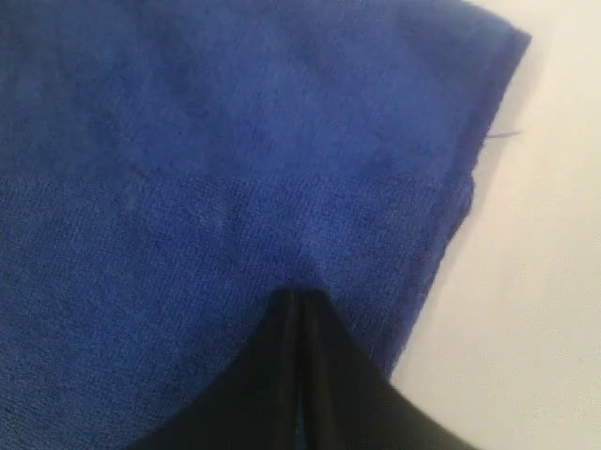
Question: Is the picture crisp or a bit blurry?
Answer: A bit blurry

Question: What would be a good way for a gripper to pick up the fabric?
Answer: Pinch it gently at an edge

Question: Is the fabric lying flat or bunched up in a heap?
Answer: The fabric is lying mostly flat on the pale surface.

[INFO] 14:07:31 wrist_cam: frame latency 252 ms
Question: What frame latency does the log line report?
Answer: 252 ms

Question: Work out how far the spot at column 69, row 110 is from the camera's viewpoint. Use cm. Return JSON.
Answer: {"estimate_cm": 12.2}

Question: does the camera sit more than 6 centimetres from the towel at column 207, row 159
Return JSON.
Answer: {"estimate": true}

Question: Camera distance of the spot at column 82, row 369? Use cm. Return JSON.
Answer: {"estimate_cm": 11.3}

